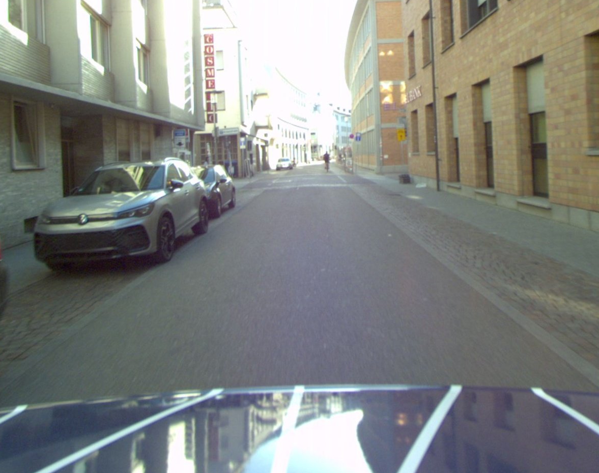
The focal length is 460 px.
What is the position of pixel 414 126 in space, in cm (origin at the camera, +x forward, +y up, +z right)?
(2252, 554, 576)

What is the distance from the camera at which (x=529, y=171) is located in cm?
1099

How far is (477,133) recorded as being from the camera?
1378 cm

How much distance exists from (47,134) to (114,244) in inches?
227

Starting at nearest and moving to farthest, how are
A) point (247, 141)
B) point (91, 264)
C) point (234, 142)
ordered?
point (91, 264) < point (247, 141) < point (234, 142)

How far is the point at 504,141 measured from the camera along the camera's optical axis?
38.0ft

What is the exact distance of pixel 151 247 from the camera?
6815 millimetres

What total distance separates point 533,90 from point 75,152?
1246 centimetres

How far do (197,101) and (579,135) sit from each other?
18948 millimetres

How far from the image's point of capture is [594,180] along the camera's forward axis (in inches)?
314

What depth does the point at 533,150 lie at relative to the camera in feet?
35.7

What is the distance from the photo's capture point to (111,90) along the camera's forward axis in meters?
13.4

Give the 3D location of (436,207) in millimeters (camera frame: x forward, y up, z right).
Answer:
(14894, 990, 4399)

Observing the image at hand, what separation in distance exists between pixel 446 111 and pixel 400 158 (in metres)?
18.4

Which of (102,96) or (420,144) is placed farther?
(420,144)

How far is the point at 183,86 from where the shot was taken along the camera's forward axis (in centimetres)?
2048

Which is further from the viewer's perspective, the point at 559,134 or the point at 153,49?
the point at 153,49

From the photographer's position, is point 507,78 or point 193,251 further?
point 507,78

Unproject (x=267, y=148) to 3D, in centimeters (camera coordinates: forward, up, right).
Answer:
(5420, 1061, -368)

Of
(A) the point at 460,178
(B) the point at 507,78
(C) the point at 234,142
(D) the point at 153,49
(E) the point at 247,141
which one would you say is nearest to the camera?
(B) the point at 507,78

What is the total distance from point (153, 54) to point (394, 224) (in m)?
11.5

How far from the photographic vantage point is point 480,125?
13740 mm

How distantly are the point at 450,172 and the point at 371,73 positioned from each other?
21.8 meters
